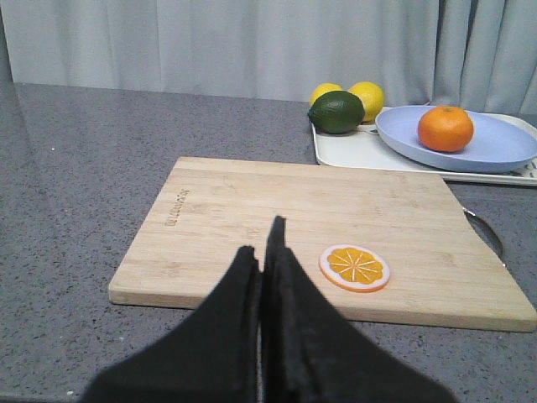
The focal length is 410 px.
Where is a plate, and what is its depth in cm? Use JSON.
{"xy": [500, 147], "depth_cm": 62.9}
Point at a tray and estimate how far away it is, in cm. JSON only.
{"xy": [361, 149], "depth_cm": 61.6}
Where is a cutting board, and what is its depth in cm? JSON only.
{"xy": [216, 206], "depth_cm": 42.5}
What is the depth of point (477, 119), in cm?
68.5
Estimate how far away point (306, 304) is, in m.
0.086
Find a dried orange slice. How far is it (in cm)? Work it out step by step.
Location: (351, 266)
Endpoints: (320, 262), (389, 274)
Size in pixels = √((389 − 320)² + (274 − 262)²) = 70 px
Real size ≈ 5.7 cm
Depth = focal length × real size ÷ size in pixels = 410 × 5.7 ÷ 70 = 33.4 cm
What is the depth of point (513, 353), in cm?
30.2
